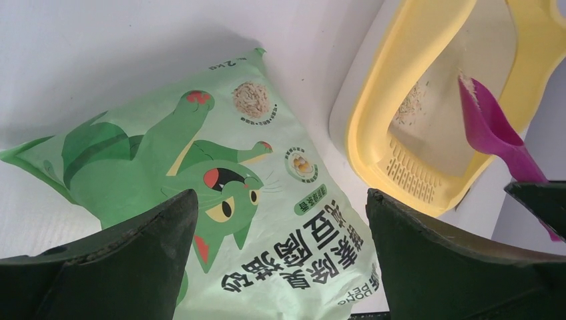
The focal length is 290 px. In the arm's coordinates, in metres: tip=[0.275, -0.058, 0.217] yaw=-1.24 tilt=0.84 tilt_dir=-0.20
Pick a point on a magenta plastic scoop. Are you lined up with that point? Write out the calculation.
Magenta plastic scoop: at (494, 139)
Spot straight below the gripper: (221, 163)
Error right in the picture ≈ 0.323 m
Error up in the picture ≈ 0.005 m
Picture right, in the arm's axes = (cos(yaw), sin(yaw)) = (cos(-1.24), sin(-1.24)) = (0.325, -0.946)
Picture up, in the arm's axes = (-sin(yaw), cos(yaw)) = (0.946, 0.325)
Move = error right · picture right + error up · picture up = 0.323 · (0.325, -0.946) + 0.005 · (0.946, 0.325) = (0.110, -0.304) m
Goal = tip + move = (0.275, -0.058) + (0.110, -0.304) = (0.385, -0.362) m
Length of the move = √(0.110² + (-0.304)²) = 0.323 m
Lined up (within 0.02 m)? 0.323 ≥ 0.02, so no
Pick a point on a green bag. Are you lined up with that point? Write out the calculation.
Green bag: at (209, 137)
Spot straight below the gripper: (221, 163)
Error right in the picture ≈ -0.006 m
Error up in the picture ≈ 0.021 m
Picture right, in the arm's axes = (cos(yaw), sin(yaw)) = (cos(-1.24), sin(-1.24)) = (0.325, -0.946)
Picture up, in the arm's axes = (-sin(yaw), cos(yaw)) = (0.946, 0.325)
Move = error right · picture right + error up · picture up = -0.006 · (0.325, -0.946) + 0.021 · (0.946, 0.325) = (0.018, 0.013) m
Goal = tip + move = (0.275, -0.058) + (0.018, 0.013) = (0.293, -0.045) m
Length of the move = √(0.018² + 0.013²) = 0.022 m
Lined up (within 0.02 m)? 0.022 ≥ 0.02, so no
